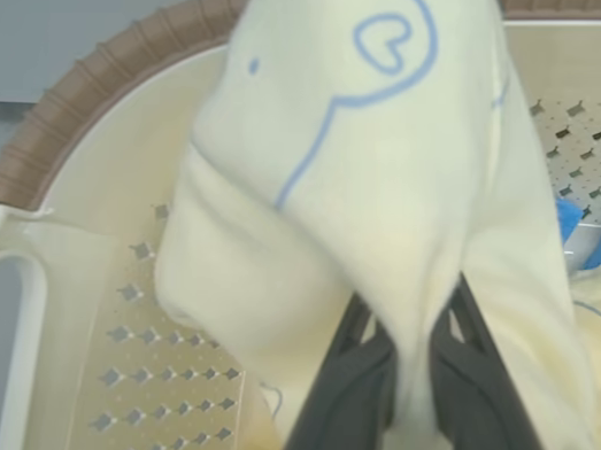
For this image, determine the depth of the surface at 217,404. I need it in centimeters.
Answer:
22.5 centimeters
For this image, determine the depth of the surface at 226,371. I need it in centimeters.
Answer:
22.8 centimeters
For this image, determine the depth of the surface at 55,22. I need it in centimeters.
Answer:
20.3 centimeters
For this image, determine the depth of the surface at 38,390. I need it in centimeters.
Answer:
17.1 centimeters
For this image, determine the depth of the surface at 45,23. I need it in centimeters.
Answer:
20.4 centimeters
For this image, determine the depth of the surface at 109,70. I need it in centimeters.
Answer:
15.1 centimeters
